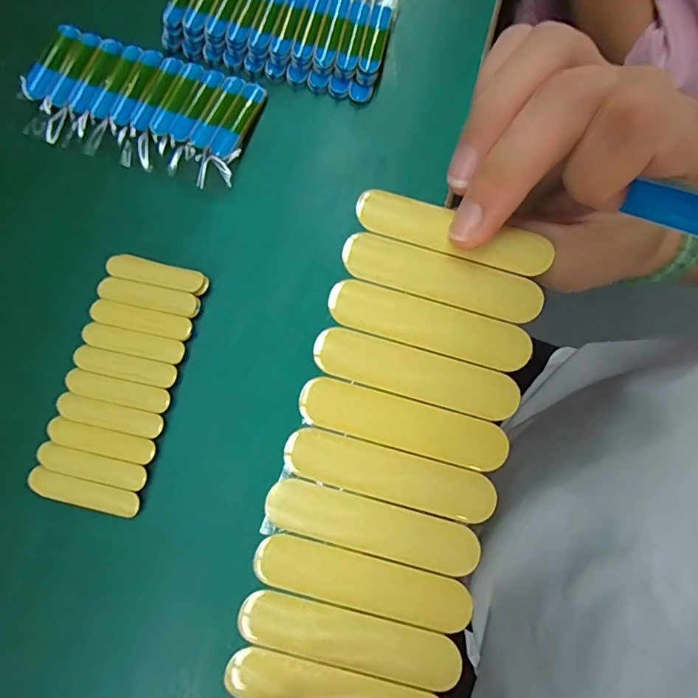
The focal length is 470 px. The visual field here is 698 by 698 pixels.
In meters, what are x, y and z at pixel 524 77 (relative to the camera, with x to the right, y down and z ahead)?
(0.049, -0.076, 0.133)

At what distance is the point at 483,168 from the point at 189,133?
0.247 metres

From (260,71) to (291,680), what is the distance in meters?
0.356

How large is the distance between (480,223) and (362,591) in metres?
0.111

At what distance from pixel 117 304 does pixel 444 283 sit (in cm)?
23.5

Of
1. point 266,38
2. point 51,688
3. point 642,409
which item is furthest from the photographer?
point 266,38

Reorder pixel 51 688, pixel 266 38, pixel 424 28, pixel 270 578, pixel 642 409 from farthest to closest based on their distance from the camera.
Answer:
pixel 424 28 > pixel 266 38 > pixel 51 688 > pixel 642 409 > pixel 270 578

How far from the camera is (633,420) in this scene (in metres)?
0.228

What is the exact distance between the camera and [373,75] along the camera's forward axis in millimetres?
327

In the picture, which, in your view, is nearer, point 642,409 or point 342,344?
point 342,344

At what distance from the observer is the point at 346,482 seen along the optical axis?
0.139 meters

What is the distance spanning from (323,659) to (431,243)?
0.125 meters

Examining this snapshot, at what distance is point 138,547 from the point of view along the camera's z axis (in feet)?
0.908

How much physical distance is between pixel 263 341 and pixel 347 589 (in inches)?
7.39

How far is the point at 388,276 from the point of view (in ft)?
0.479

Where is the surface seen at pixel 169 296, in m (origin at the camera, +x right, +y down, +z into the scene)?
(-0.113, -0.033, 0.300)

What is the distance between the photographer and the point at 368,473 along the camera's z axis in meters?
0.140

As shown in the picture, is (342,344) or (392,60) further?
(392,60)

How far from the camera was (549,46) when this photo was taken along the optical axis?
0.437 feet

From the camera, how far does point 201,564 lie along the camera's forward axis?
0.909 ft

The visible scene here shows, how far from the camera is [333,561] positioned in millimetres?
136

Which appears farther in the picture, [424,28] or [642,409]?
[424,28]

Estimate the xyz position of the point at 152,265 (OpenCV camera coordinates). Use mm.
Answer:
(-127, -54, 307)
